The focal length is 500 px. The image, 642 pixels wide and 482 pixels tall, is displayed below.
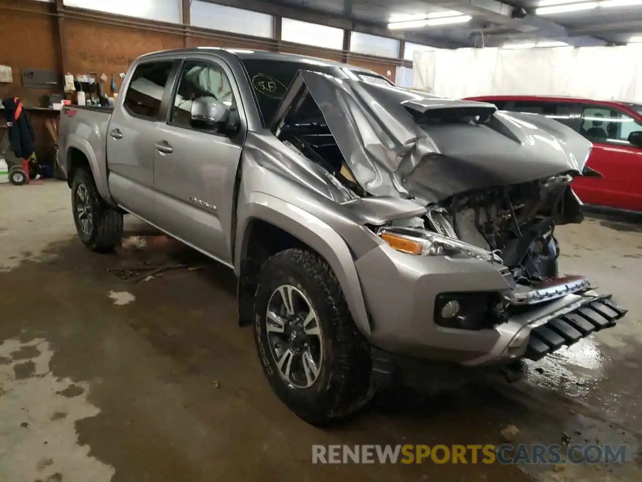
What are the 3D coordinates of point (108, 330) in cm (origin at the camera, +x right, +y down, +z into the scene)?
(-138, 58, 323)

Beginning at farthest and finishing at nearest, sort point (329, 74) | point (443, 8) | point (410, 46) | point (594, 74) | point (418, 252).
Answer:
point (410, 46) > point (443, 8) > point (594, 74) > point (329, 74) > point (418, 252)

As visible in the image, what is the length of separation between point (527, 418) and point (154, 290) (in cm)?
280

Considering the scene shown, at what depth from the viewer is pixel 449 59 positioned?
10.8 m

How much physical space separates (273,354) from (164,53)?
2.48 meters

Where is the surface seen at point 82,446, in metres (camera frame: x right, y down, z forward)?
(-1.05, 0.90, 2.17)

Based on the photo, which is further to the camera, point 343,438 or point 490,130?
point 490,130

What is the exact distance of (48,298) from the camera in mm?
3699

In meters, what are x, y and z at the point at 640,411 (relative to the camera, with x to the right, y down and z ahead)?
(1.70, 0.91, 2.64)

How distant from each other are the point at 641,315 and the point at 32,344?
14.3 ft

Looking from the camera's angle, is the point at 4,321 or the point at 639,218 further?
the point at 639,218

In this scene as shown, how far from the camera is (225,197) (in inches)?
109

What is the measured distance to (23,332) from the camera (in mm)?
3178

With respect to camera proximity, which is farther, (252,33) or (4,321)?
(252,33)

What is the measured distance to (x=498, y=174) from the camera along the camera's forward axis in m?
2.29

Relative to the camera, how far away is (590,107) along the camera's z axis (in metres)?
7.12

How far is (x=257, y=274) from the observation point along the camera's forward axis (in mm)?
2699

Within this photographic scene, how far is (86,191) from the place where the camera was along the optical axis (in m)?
4.62

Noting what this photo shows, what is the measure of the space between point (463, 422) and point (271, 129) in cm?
179

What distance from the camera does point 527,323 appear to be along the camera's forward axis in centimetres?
201

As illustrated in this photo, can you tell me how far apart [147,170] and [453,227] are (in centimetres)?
227

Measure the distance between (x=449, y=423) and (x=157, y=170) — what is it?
244 cm

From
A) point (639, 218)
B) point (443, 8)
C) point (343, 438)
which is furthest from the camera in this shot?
point (443, 8)
